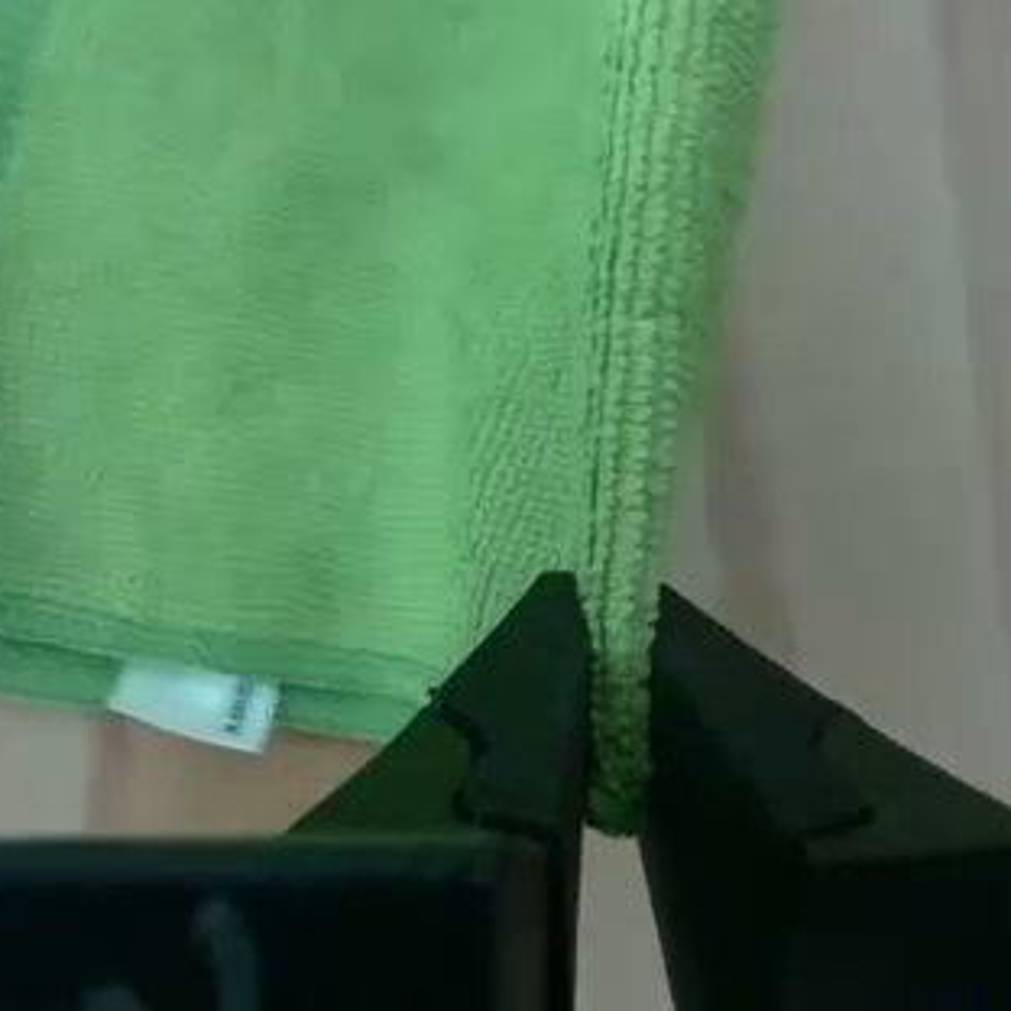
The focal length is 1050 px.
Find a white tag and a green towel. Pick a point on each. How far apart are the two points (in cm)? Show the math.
White tag: at (205, 704), depth ~ 13.8 cm
Green towel: at (296, 309), depth ~ 14.9 cm
Difference in the image plane ~ 5.4 cm
Depth difference = 14.9 - 13.8 = 1.1 cm
Distance = sqrt(difference in the image plane**2 + depth difference**2) = sqrt(5.4**2 + 1.1**2) = 5.5 cm
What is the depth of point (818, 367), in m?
0.162
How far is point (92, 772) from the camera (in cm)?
13.6
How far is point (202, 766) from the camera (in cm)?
13.9
